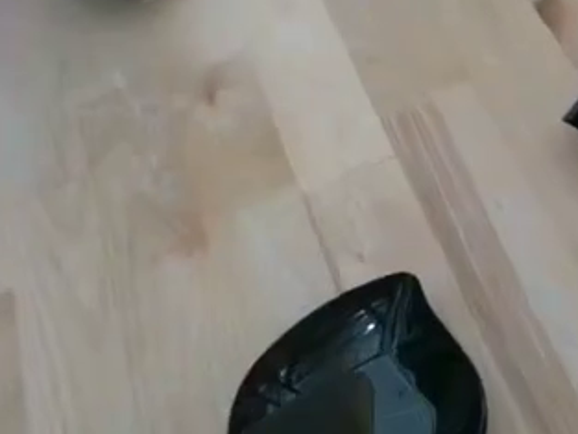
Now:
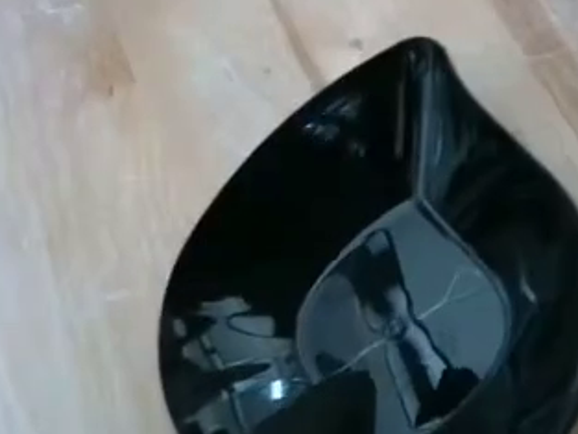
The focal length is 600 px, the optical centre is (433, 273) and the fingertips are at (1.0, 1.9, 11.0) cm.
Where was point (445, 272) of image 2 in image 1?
[403, 398]
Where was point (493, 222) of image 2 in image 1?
[432, 375]
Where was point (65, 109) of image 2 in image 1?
[153, 259]
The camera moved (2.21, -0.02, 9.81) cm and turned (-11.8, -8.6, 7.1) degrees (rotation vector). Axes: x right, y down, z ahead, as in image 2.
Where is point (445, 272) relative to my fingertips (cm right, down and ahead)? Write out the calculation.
In image 1: (403, 398)
Lens distortion: small
With the camera's turn undone = (403, 398) rotated by (11.8, 8.6, -7.1) degrees = (501, 270)
Parallax in x = 501 - 445 = 56 px
Pixels from centre = 501 - 433 = 68 px
Depth = (focal length * move right - pixels from centre * move ahead) / parallax = (600 * 2.21 - 68 * 9.81) / 56 = (1326 - 667.08) / 56 = 658.92 / 56 = 11.8 cm
Right of the camera = (x - centre x) * depth / focal length = (445 - 433) * 11.8 / 600 = 0.2 cm
Down from the camera = (y - centre y) * depth / focal length = (272 - 273) * 11.8 / 600 = 0.0 cm
Offset = (right, down, depth) - fingertips = (0.2, 0.0, 11.8) - (1.0, 1.9, 11.0) = (-0.8, -1.9, 0.8) cm
Between the fingers? maybe
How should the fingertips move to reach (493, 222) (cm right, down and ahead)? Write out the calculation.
In image 1: (432, 375)
Lens distortion: small
With the camera's turn undone = (432, 375) rotated by (11.8, 8.6, -7.1) degrees = (527, 245)
Parallax in x = 527 - 493 = 34 px
Pixels from centre = 527 - 433 = 94 px
Depth = (focal length * move right - pixels from centre * move ahead) / parallax = (600 * 2.21 - 94 * 9.81) / 34 = (1326 - 922.14) / 34 = 403.86 / 34 = 11.9 cm
Right of the camera = (x - centre x) * depth / focal length = (493 - 433) * 11.9 / 600 = 1.2 cm
Down from the camera = (y - centre y) * depth / focal length = (222 - 273) * 11.9 / 600 = -1.0 cm
Offset = (right, down, depth) - fingertips = (1.2, -1.0, 11.9) - (1.0, 1.9, 11.0) = (0.2, -2.9, 0.9) cm
Between the fingers? no
